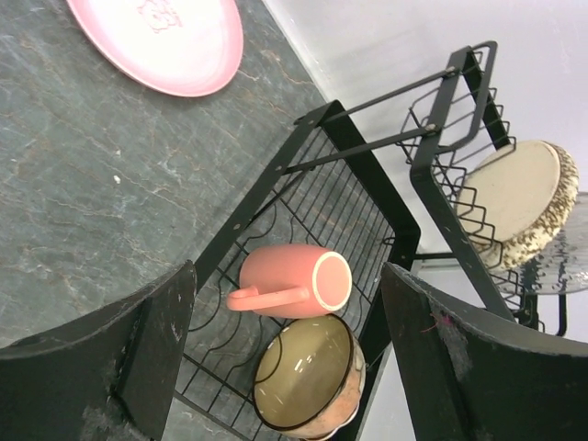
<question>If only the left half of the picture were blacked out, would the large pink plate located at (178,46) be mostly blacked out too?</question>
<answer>yes</answer>
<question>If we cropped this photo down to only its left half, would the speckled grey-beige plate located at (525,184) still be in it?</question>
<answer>no</answer>
